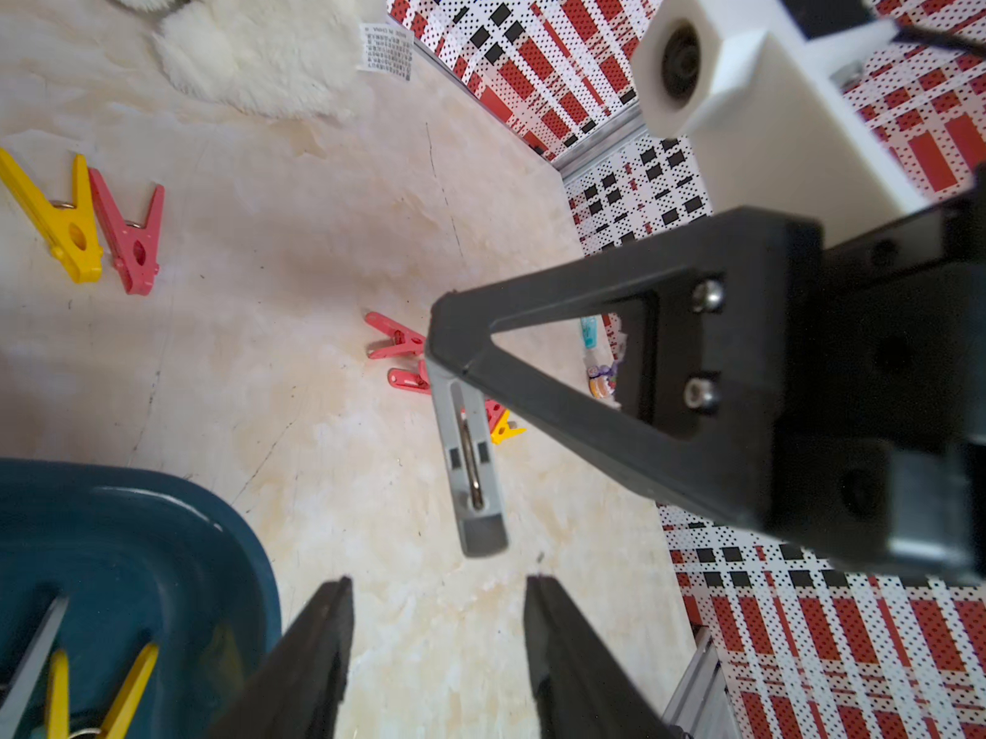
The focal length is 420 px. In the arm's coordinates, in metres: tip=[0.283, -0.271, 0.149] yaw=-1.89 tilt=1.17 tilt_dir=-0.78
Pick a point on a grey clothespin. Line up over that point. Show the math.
Grey clothespin: at (469, 460)
Spot straight below the gripper: (285, 602)
Gap right in the image ≈ -0.002 m
Gap up in the image ≈ 0.028 m
Image right, in the arm's axes = (cos(yaw), sin(yaw)) = (cos(-1.89), sin(-1.89)) = (-0.314, -0.949)
Image up, in the arm's axes = (-sin(yaw), cos(yaw)) = (0.949, -0.314)
Move = gap right × image right + gap up × image up = -0.002 × (-0.314, -0.949) + 0.028 × (0.949, -0.314) = (0.027, -0.007) m
Target = tip + move = (0.283, -0.271) + (0.027, -0.007) = (0.310, -0.278) m
Length of the move = √(0.027² + (-0.007)²) = 0.028 m
Lined up already (within 0.02 m)? 0.028 ≥ 0.02, so no
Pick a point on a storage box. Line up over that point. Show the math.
Storage box: at (95, 544)
Spot straight below the gripper: (285, 602)
Gap right in the image ≈ -0.049 m
Gap up in the image ≈ 0.018 m
Image right, in the arm's axes = (cos(yaw), sin(yaw)) = (cos(-1.89), sin(-1.89)) = (-0.314, -0.949)
Image up, in the arm's axes = (-sin(yaw), cos(yaw)) = (0.949, -0.314)
Move = gap right × image right + gap up × image up = -0.049 × (-0.314, -0.949) + 0.018 × (0.949, -0.314) = (0.032, 0.041) m
Target = tip + move = (0.283, -0.271) + (0.032, 0.041) = (0.315, -0.230) m
Length of the move = √(0.032² + 0.041²) = 0.052 m
Lined up already (within 0.02 m)? 0.052 ≥ 0.02, so no
